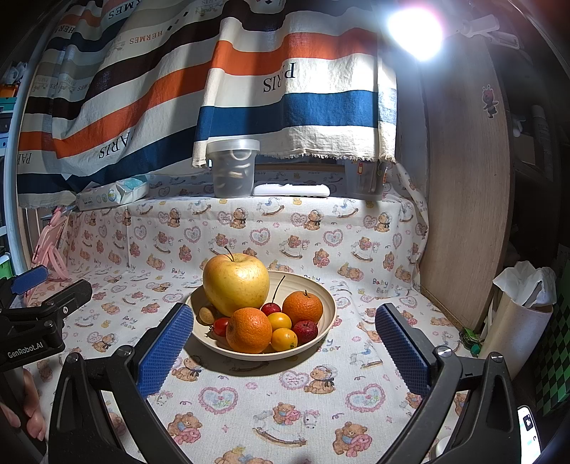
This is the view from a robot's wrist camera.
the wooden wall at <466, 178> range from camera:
24.4 cm
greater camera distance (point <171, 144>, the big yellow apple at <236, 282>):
point <171, 144>
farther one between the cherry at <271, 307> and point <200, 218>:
point <200, 218>
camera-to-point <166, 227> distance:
38.8 cm
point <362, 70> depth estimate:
26.0 cm
